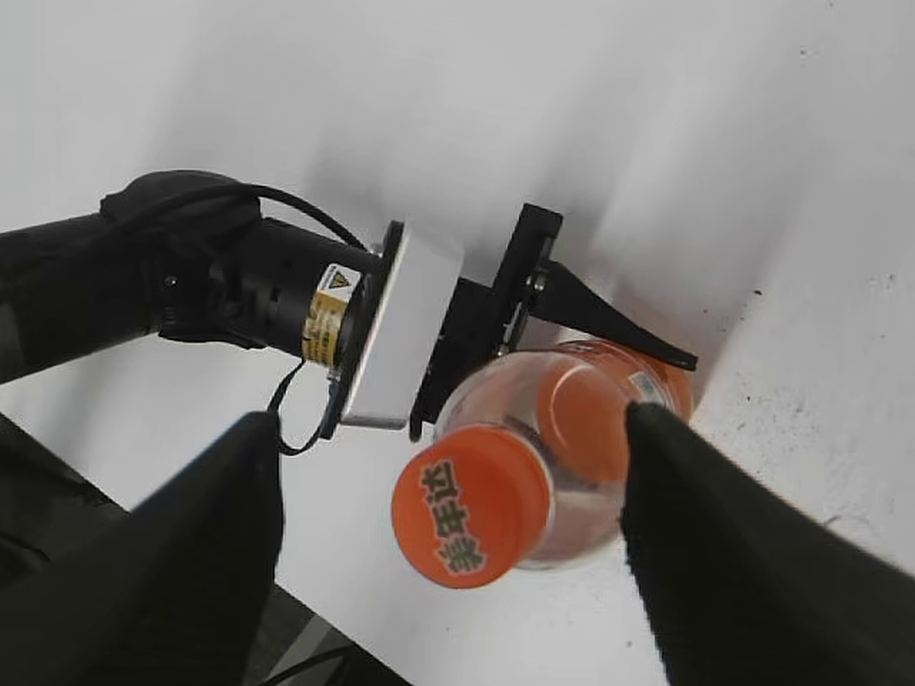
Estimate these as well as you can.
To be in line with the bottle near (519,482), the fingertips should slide 1.3 centimetres to the right.
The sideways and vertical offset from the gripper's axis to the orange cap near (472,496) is 0.4 centimetres to the right and 1.7 centimetres down.
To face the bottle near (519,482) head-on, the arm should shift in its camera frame down.
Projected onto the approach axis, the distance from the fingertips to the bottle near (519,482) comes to 1.4 centimetres.
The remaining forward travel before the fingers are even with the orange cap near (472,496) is 1.3 centimetres.
